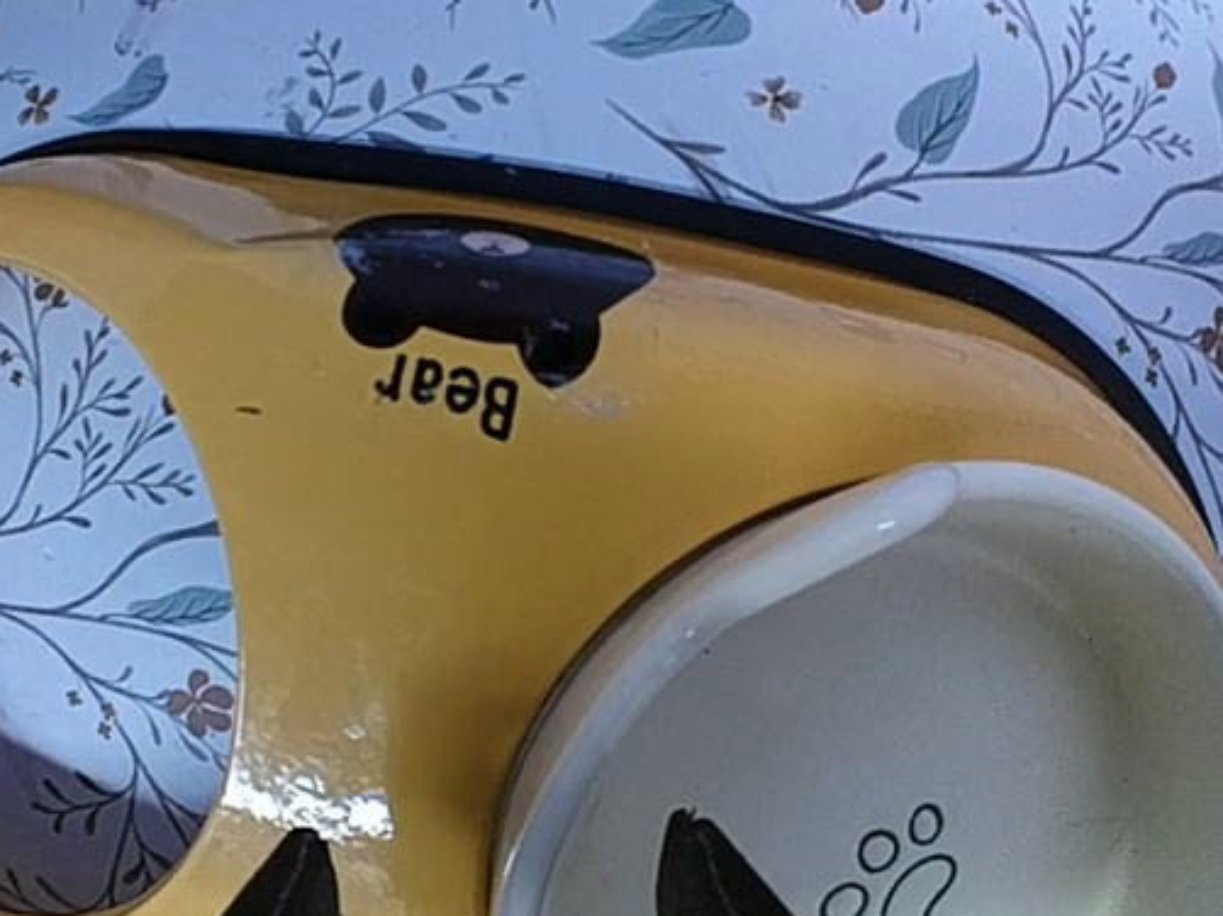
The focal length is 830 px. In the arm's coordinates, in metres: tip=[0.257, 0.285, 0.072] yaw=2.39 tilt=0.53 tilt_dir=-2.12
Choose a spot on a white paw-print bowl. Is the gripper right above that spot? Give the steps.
White paw-print bowl: pixel (973, 785)
Spot straight below the gripper: (500, 863)
Offset right in the picture ≈ 0.078 m
Offset up in the picture ≈ -0.008 m, ignoring height (the point only appears above the landing spot because of the viewpoint)
Picture right, in the arm's axes = (cos(yaw), sin(yaw)) = (cos(2.39), sin(2.39)) = (-0.731, 0.683)
Picture up, in the arm's axes = (-sin(yaw), cos(yaw)) = (-0.683, -0.731)
Move = offset right · picture right + offset up · picture up = 0.078 · (-0.731, 0.683) + (-0.008) · (-0.683, -0.731) = (-0.052, 0.059) m
Target = tip + move = (0.257, 0.285) + (-0.052, 0.059) = (0.205, 0.344) m
Distance to move = √((-0.052)² + 0.059²) = 0.079 m
Lined up (within 0.02 m)? 0.079 ≥ 0.02, so no
